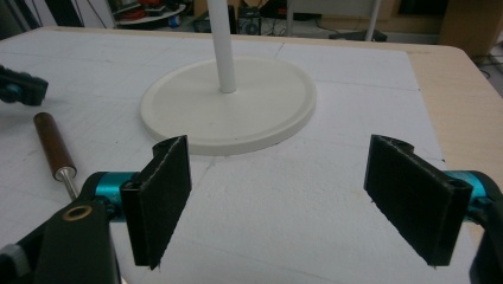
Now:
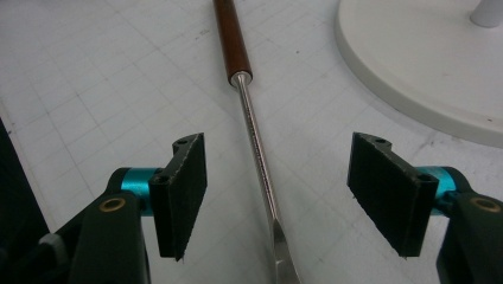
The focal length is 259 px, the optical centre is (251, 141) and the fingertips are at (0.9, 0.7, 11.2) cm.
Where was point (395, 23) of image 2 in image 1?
[178, 104]
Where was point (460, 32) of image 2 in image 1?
[216, 98]
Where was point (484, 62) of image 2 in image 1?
[230, 110]
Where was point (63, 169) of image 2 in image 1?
out of view
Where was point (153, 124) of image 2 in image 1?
out of view
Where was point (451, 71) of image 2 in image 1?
[213, 120]
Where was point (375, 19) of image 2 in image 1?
[165, 105]
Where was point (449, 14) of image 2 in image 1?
[209, 91]
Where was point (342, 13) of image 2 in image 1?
[142, 108]
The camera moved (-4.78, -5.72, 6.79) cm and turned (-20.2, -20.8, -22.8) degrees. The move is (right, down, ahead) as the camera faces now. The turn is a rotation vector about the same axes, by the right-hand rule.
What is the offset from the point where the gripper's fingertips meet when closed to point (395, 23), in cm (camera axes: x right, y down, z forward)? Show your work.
Match in image 1: (178, 104)
Lens distortion: small
With the camera's turn undone = (178, 104) rotated by (20.2, 20.8, 22.8) degrees = (311, -5)
Parallax in x = 311 - 395 = -84 px
Pixels from centre = 311 - 251 = 60 px
Depth = (focal length · move right - pixels from centre · move ahead) / parallax = (259 · (-4.78) - 60 · 6.79) / (-84) = (-1238.02 - 407.4) / (-84) = -1645.42 / (-84) = 19.6 cm
Right of the camera ≈ 11.1 cm
Down from the camera ≈ -9.1 cm
From the fingertips = (right, down, depth) - fingertips = (11.1, -9.1, 19.6) - (0.9, 0.7, 11.2) = (10.2, -9.8, 8.4) cm
Would closing now pinch that exact spot? no
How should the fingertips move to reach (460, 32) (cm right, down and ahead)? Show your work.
Match in image 1: (216, 98)
Lens distortion: small
With the camera's turn undone = (216, 98) rotated by (20.2, 20.8, 22.8) degrees = (355, 0)
Parallax in x = 355 - 460 = -105 px
Pixels from centre = 355 - 251 = 104 px
Depth = (focal length · move right - pixels from centre · move ahead) / parallax = (259 · (-4.78) - 104 · 6.79) / (-105) = (-1238.02 - 706.16) / (-105) = -1944.18 / (-105) = 18.5 cm
Right of the camera ≈ 15.1 cm
Down from the camera ≈ -7.9 cm
From the fingertips = (right, down, depth) - fingertips = (15.1, -7.9, 18.5) - (0.9, 0.7, 11.2) = (14.2, -8.6, 7.3) cm
Would closing now pinch that exact spot? no
